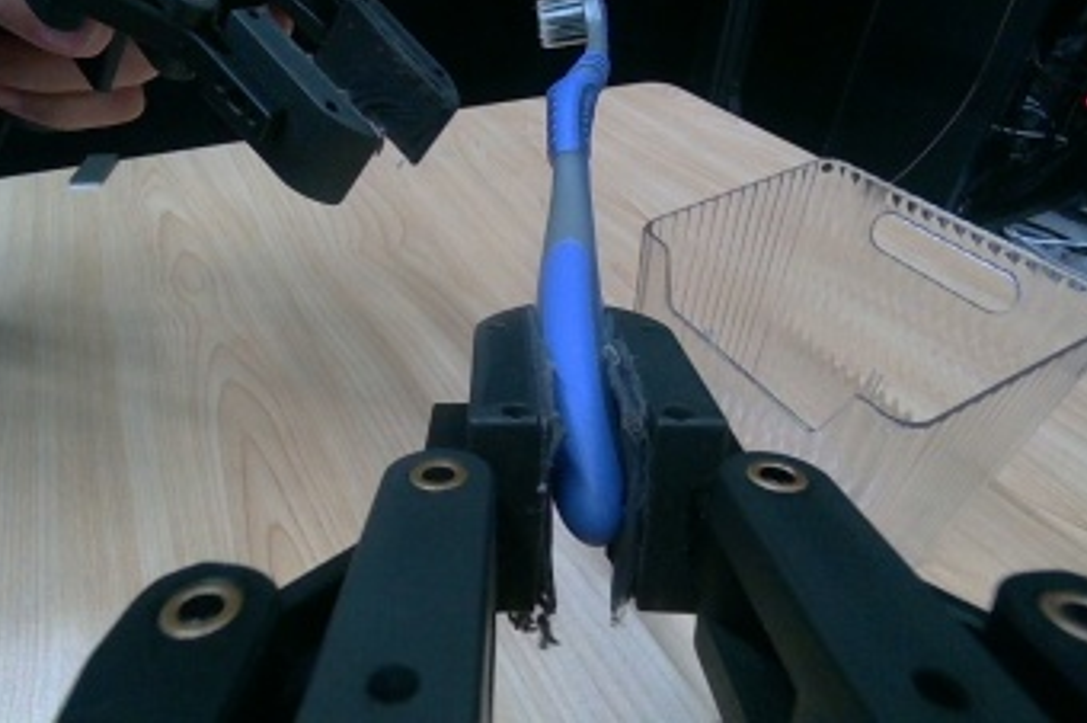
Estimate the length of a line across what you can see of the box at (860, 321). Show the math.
Actual size ~ 12.2 cm
Edge pixels: (694, 206), (1027, 437)
Size in pixels = sqrt((1027 - 694)**2 + (437 - 206)**2) = 405 px
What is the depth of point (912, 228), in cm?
23.9
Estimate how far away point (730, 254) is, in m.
0.263
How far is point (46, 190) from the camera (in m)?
0.465
